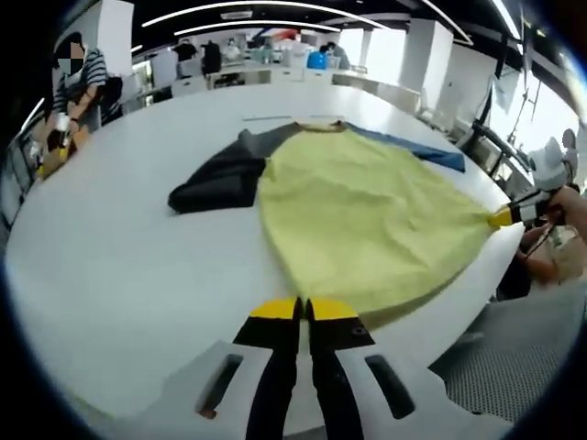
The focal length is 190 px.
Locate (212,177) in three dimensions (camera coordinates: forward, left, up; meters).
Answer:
(0.255, 0.128, 0.057)

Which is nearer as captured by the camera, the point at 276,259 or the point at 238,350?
the point at 238,350

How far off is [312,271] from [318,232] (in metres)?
0.051

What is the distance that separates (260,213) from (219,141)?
22.7 cm

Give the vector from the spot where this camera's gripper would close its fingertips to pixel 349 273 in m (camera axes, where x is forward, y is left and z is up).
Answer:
(0.052, -0.049, -0.004)

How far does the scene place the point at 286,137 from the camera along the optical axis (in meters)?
0.369

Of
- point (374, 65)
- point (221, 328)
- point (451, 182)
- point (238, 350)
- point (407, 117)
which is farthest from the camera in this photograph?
point (374, 65)

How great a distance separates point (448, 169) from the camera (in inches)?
15.41

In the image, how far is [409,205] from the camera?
0.862 feet

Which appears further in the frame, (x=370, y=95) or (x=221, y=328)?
(x=370, y=95)

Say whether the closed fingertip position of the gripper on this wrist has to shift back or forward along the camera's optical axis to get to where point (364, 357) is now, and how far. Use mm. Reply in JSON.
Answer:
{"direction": "back", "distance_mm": 67}

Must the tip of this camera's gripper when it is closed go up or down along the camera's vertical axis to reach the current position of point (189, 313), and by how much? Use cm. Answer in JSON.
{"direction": "down", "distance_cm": 4.7}

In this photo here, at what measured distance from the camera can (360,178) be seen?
29.9 cm

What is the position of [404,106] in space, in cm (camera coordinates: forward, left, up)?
(248.0, -169.4, 180.0)

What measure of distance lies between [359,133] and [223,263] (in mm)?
408

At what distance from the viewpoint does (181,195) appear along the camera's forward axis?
23.1 centimetres

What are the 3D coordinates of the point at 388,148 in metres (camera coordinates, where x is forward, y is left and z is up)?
(0.381, -0.192, 0.150)

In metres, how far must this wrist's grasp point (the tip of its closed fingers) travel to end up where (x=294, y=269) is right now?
0.064

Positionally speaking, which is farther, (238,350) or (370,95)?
(370,95)

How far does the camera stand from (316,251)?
0.198 metres

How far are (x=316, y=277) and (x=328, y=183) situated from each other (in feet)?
0.455

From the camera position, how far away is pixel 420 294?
17.1 cm

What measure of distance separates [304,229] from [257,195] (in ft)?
0.301

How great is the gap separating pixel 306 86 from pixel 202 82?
5.326 ft

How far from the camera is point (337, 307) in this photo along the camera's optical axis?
0.328ft

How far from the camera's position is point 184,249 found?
8.03 inches

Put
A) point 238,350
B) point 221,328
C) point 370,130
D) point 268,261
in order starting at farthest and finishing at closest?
point 370,130
point 268,261
point 221,328
point 238,350
